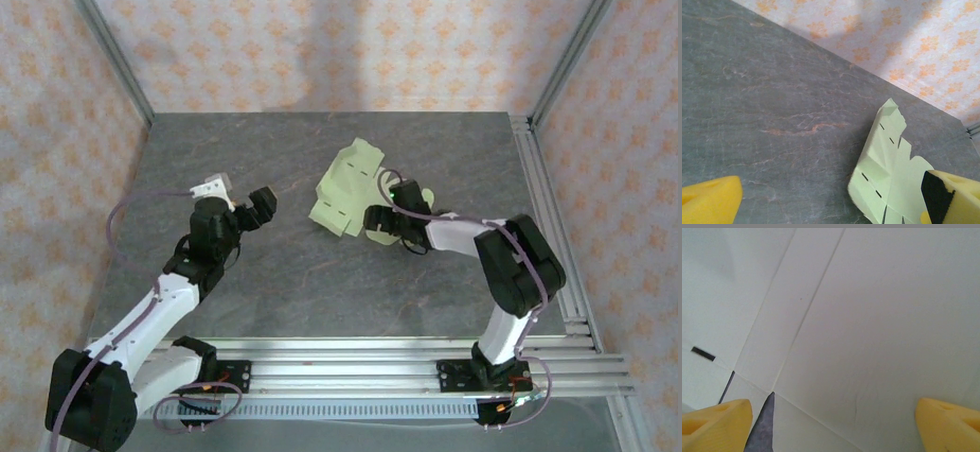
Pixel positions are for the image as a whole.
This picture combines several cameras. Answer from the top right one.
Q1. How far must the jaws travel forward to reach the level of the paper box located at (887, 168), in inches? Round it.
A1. roughly 7 in

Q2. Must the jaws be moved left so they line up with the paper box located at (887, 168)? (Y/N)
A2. N

